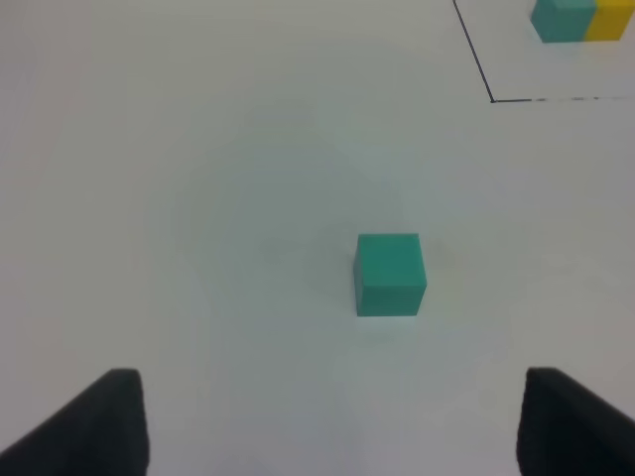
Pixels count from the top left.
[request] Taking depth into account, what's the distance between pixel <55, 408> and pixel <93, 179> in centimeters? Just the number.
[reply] 17.8
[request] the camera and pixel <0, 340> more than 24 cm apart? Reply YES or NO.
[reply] YES
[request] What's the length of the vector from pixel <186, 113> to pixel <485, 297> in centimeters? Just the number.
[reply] 28.4
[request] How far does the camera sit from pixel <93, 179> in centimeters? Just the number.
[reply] 45.6
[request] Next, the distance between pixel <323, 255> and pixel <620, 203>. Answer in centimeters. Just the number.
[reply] 23.3
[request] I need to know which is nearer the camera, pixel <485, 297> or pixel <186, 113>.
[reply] pixel <485, 297>
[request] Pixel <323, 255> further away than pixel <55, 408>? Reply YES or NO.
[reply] YES
